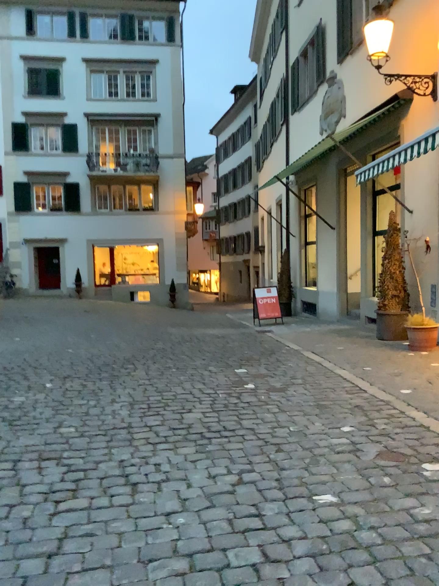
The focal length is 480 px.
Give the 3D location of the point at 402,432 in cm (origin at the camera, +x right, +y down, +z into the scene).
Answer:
(140, 111, 370)

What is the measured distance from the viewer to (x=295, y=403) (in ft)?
14.9

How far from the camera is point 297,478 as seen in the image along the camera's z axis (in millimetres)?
2932

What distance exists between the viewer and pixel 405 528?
2355mm

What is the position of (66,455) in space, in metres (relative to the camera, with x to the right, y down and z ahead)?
(-1.04, 1.15, 3.30)

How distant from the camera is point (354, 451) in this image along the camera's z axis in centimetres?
335

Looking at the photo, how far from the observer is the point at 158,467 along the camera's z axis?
3.12 meters

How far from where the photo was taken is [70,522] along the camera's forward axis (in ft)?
8.02

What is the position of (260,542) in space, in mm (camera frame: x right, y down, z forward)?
(197, 1194, 2264)

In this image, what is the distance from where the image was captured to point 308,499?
8.77ft

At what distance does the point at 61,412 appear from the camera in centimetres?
421

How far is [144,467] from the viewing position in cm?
311

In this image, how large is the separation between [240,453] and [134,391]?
184 cm

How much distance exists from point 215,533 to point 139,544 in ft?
1.18
